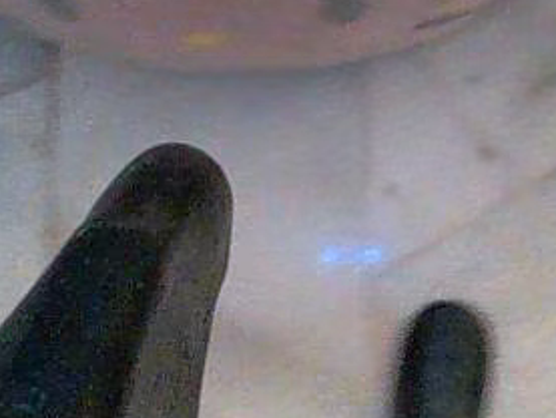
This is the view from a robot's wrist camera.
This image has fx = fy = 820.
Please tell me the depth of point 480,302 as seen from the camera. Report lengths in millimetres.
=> Approximately 632 mm.
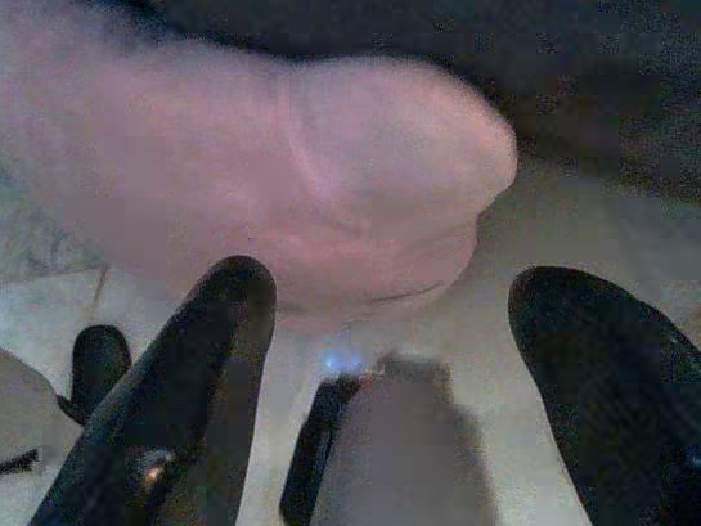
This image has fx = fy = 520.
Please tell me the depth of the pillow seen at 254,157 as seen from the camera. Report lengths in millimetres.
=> Approximately 299 mm.
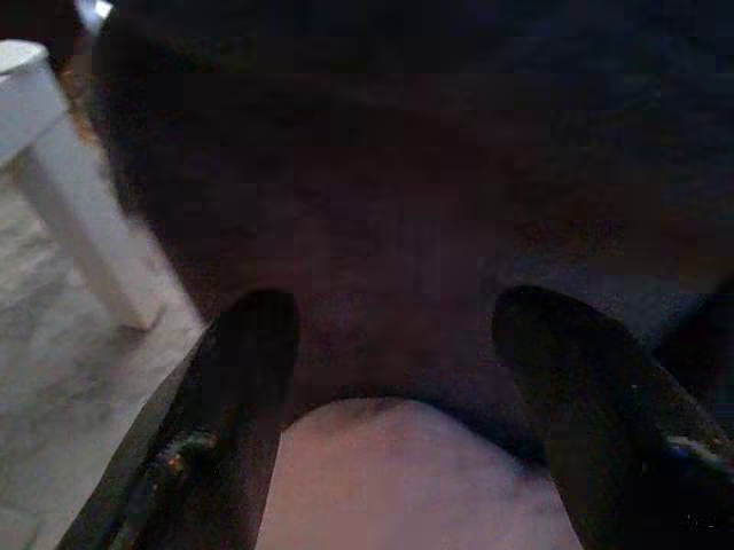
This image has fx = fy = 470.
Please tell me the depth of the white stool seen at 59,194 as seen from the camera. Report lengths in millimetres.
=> Approximately 438 mm.
